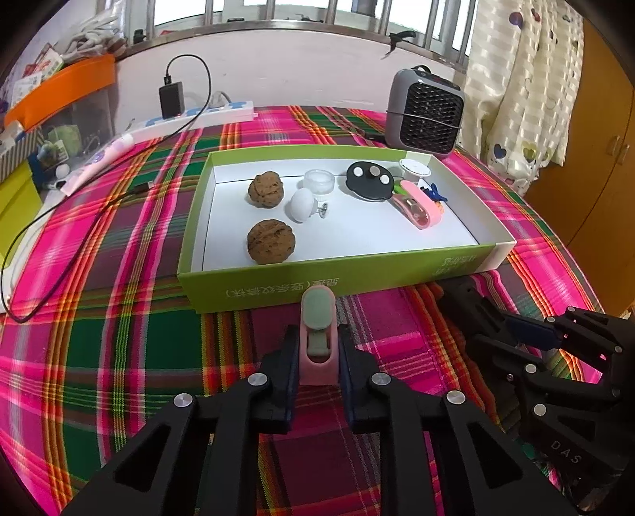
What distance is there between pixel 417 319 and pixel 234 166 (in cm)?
19.9

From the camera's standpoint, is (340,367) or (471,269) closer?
(340,367)

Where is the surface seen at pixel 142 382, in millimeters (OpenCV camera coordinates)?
(-95, 61, 98)

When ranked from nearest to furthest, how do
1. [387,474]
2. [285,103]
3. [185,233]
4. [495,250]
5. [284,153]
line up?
[387,474]
[185,233]
[495,250]
[284,153]
[285,103]

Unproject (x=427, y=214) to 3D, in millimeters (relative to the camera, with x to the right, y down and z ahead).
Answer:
(93, -47, 189)

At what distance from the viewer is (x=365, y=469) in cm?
8.5

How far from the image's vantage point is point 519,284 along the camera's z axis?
173 millimetres

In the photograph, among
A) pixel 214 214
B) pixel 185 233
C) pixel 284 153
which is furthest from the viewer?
pixel 284 153

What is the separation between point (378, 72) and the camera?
0.452 meters

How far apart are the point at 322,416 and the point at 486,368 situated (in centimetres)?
10.0

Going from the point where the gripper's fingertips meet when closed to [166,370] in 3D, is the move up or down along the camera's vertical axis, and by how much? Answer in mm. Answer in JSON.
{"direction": "down", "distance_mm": 19}

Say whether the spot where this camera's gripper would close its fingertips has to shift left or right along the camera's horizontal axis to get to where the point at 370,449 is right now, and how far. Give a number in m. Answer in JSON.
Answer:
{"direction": "right", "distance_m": 0.026}

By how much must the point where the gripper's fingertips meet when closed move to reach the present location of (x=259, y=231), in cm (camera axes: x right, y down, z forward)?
(-3.4, -5.7, 1.0)

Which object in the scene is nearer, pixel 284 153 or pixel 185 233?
pixel 185 233

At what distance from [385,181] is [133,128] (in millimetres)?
449

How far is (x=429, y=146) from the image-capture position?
295 millimetres

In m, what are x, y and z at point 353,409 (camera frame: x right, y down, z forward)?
(0.012, 0.045, 0.070)

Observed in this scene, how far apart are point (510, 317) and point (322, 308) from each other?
0.128 metres

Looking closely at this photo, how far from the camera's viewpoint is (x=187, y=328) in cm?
12.3

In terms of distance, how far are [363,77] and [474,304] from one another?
598 mm

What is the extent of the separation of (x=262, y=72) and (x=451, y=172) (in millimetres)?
474

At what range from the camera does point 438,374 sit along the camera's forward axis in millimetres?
119

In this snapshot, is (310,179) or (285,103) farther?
(285,103)

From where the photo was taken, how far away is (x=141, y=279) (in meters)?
0.139

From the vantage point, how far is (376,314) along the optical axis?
0.142 metres

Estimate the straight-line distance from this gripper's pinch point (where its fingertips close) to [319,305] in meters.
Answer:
0.022

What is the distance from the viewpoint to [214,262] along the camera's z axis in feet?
0.496
